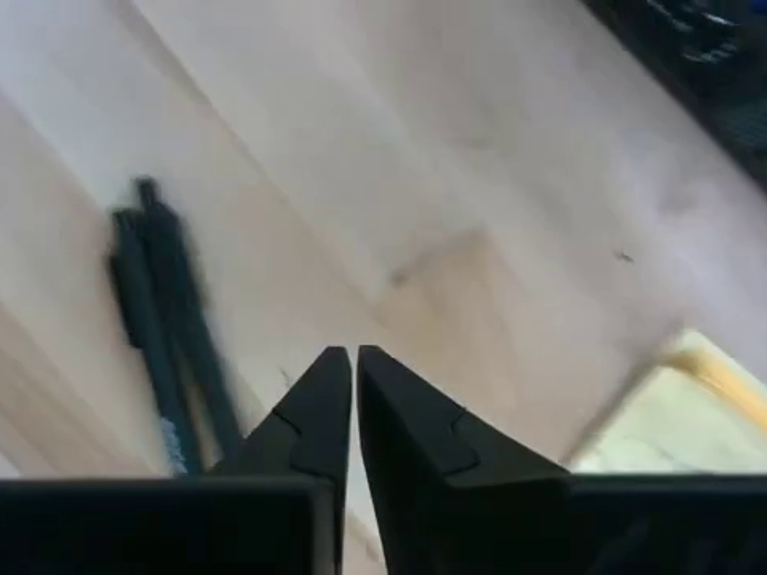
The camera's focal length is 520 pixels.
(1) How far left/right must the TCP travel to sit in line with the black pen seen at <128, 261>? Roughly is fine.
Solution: Left by 0.07 m.
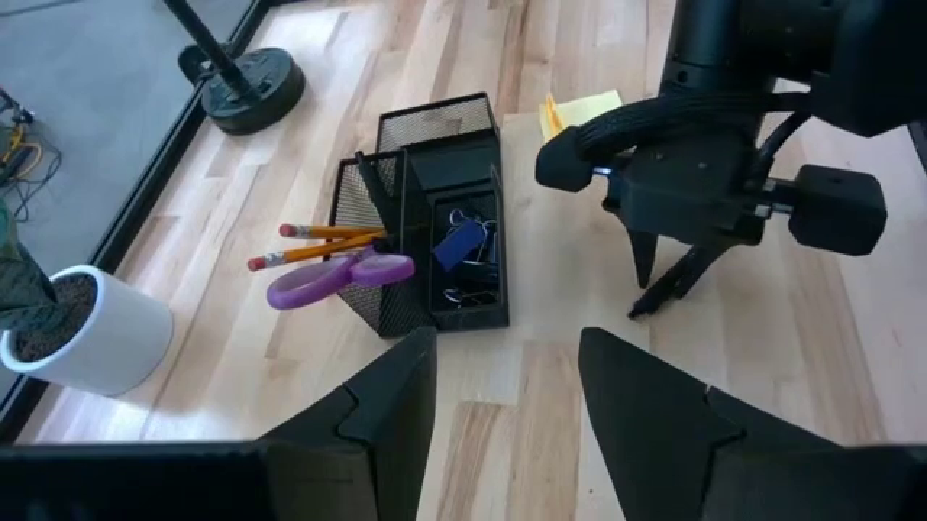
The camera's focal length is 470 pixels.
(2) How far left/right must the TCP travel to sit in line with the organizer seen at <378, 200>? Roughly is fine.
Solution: Left by 0.08 m.
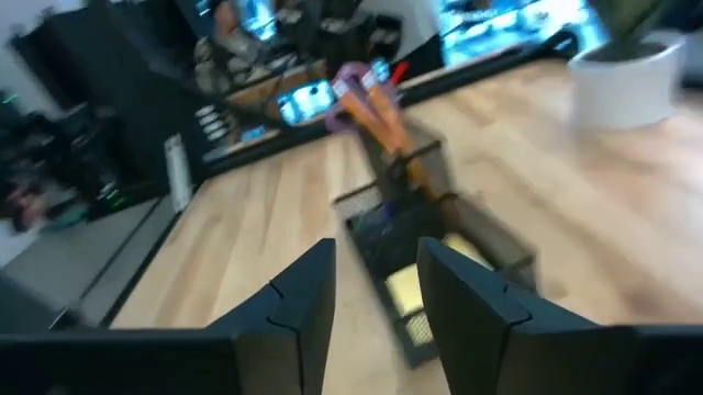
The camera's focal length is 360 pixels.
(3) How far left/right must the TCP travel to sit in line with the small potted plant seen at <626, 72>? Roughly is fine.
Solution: Right by 0.27 m.
